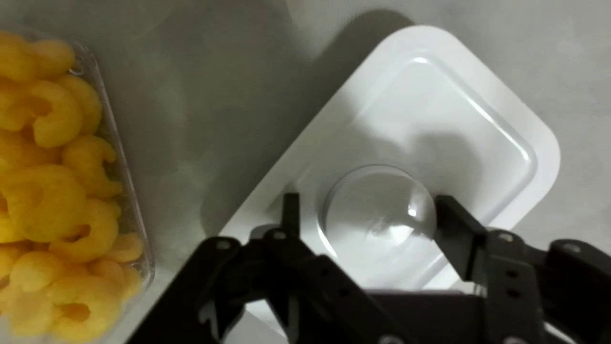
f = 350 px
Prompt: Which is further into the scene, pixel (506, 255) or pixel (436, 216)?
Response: Pixel (436, 216)

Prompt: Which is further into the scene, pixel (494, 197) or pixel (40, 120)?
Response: Pixel (494, 197)

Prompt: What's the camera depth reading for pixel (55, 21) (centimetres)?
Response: 18.3 centimeters

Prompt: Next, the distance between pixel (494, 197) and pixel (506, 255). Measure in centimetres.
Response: 9.1 centimeters

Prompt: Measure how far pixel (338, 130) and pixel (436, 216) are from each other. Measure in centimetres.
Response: 6.5 centimeters

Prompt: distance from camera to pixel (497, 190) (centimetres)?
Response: 18.7 centimeters

